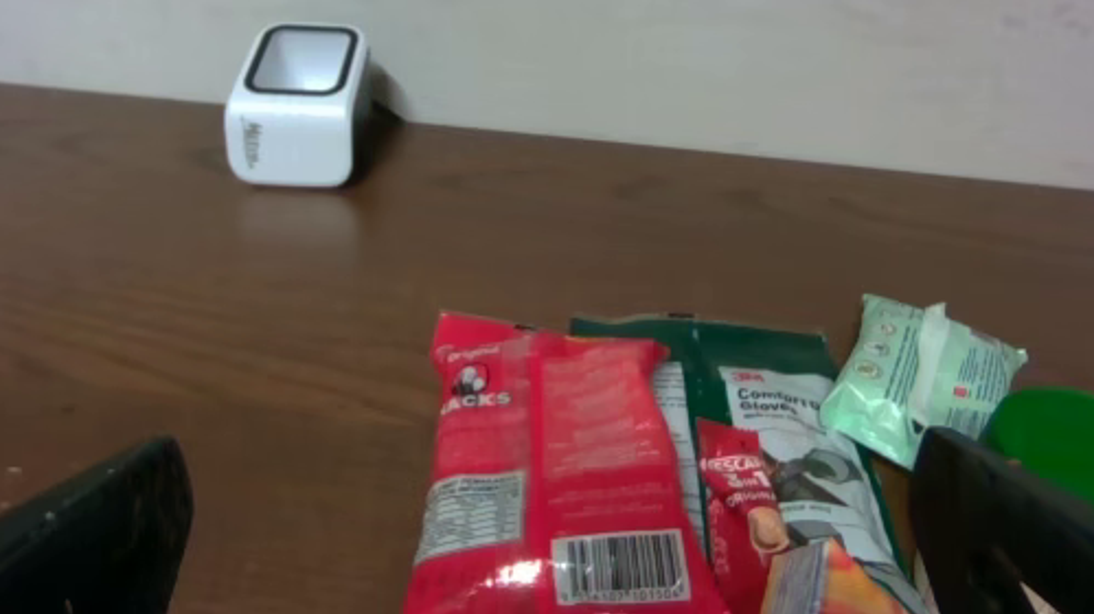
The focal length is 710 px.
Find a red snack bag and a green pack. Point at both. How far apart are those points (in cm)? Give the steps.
Red snack bag: at (746, 527), depth ≈ 26.3 cm
Green pack: at (930, 371), depth ≈ 34.0 cm
Offset across the image ≈ 11.9 cm
Depth offset = 34.0 - 26.3 = 7.7 cm
Distance = sqrt(offset across the image^2 + depth offset^2) = sqrt(11.9^2 + 7.7^2) = 14.2 cm
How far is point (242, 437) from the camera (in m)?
0.317
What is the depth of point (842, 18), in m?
0.543
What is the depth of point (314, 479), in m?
0.299
